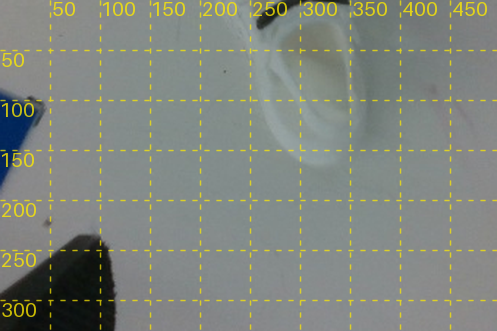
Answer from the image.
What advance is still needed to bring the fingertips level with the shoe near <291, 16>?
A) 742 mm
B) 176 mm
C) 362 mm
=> B
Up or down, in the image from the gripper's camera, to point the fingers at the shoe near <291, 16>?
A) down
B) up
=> B
